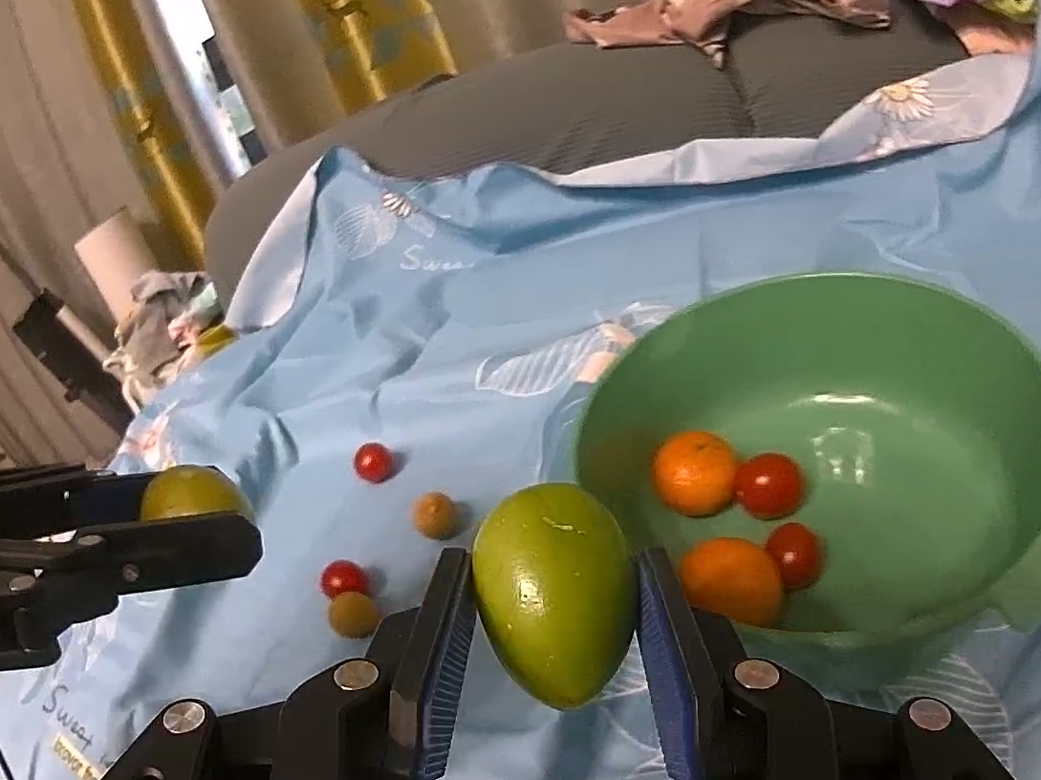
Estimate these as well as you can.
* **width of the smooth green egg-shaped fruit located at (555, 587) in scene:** 1.1 inches
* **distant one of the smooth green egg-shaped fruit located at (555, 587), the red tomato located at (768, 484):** the red tomato
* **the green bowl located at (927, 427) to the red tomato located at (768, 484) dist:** 3.7 inches
